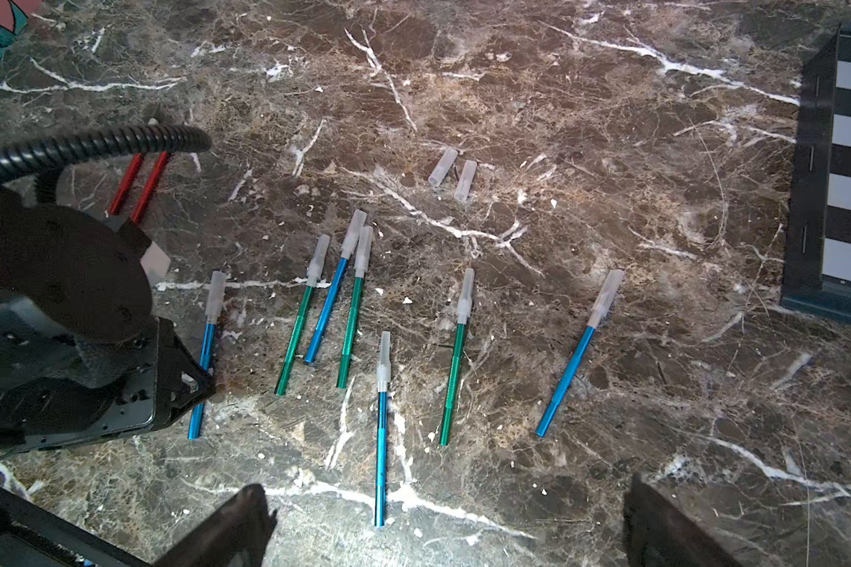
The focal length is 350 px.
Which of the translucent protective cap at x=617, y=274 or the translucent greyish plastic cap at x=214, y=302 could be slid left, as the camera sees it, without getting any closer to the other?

The translucent greyish plastic cap.

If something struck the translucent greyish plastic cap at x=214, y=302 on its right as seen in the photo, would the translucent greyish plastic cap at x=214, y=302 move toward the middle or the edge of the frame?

The edge.

